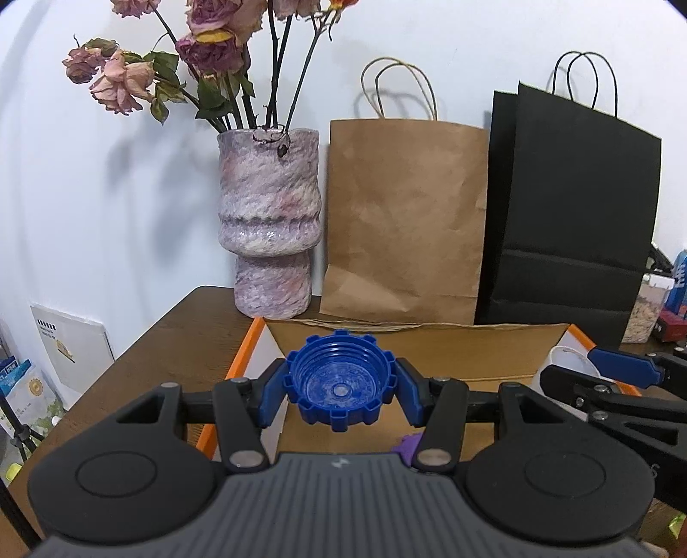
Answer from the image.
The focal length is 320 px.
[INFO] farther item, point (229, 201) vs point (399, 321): point (399, 321)
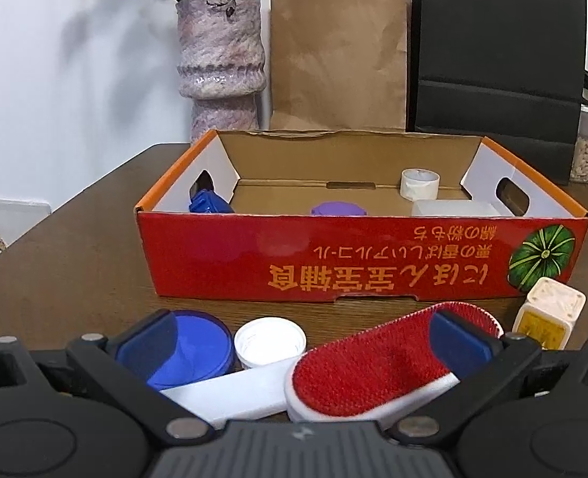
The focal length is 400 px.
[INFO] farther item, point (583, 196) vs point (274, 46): point (274, 46)
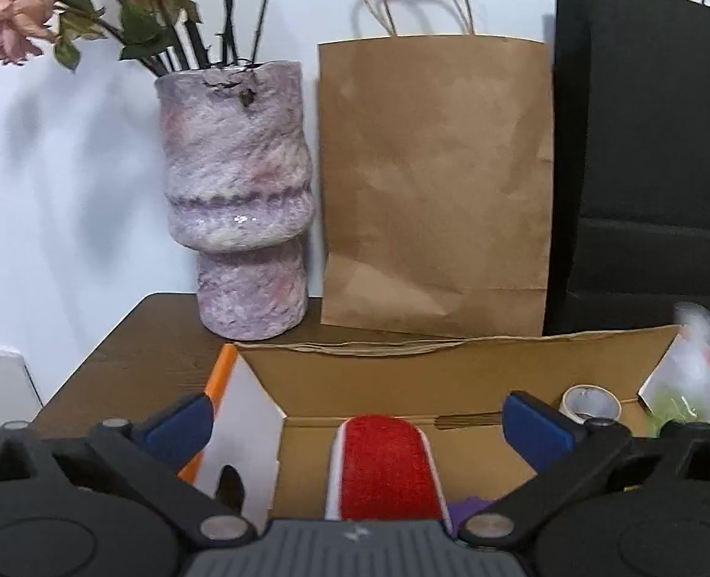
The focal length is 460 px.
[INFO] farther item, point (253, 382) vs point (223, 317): point (223, 317)
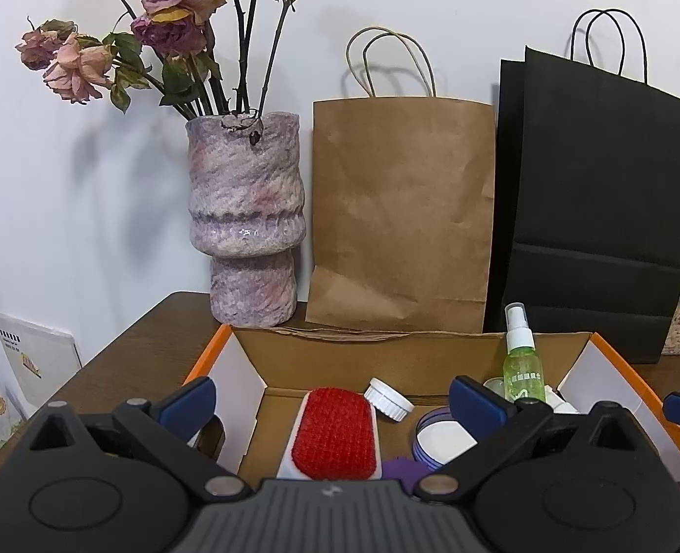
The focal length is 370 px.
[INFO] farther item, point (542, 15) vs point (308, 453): point (542, 15)
